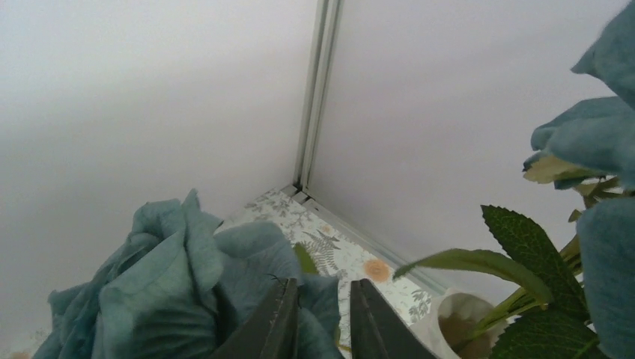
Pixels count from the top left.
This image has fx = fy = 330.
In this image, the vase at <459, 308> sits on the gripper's right.
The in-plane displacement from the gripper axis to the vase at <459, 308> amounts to 0.116 m right and 0.145 m down.
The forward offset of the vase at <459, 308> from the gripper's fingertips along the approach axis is 0.132 m.
